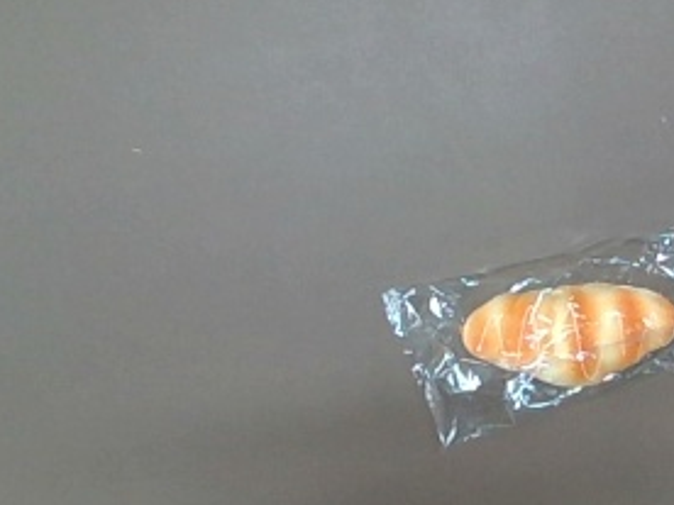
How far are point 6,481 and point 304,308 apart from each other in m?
0.231

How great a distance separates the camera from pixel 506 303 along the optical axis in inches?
23.59

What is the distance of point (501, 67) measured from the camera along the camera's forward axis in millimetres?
590

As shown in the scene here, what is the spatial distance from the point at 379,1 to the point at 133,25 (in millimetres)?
158

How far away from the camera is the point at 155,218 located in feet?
2.061

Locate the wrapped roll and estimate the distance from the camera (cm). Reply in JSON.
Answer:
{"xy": [565, 325], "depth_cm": 59.3}

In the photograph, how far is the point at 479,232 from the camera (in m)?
0.601

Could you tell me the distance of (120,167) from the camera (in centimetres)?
62.7

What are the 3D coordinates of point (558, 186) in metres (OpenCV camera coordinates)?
(0.141, -0.042, 0.592)

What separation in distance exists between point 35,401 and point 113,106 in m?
0.201

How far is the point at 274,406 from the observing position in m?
0.631

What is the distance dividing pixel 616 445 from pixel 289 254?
0.246 m

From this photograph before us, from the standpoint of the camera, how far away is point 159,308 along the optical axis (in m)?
0.634

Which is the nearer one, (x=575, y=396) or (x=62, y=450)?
(x=575, y=396)

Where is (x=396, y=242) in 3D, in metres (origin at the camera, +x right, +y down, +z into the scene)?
(0.039, -0.007, 0.609)

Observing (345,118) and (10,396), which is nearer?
(345,118)

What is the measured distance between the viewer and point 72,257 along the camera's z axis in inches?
25.10
